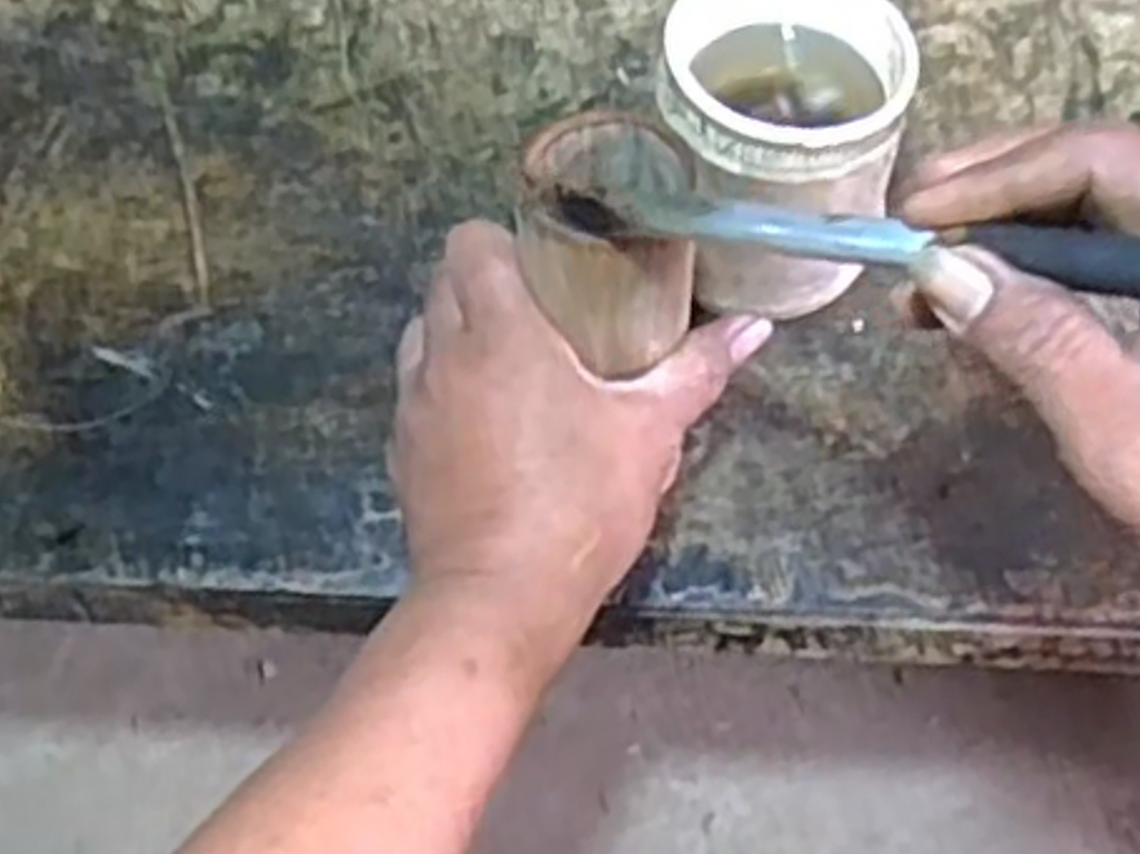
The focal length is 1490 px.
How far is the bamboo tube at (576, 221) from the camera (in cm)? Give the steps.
Opposite edges: (601, 110), (608, 381)
Physical size ~ 8.7 cm
Size in pixels = sqrt((608 - 601)**2 + (381 - 110)**2) = 271 px
Distance from the camera = focal length * physical size / size in pixels = 1490 * 8.7 / 271 = 47.8 cm
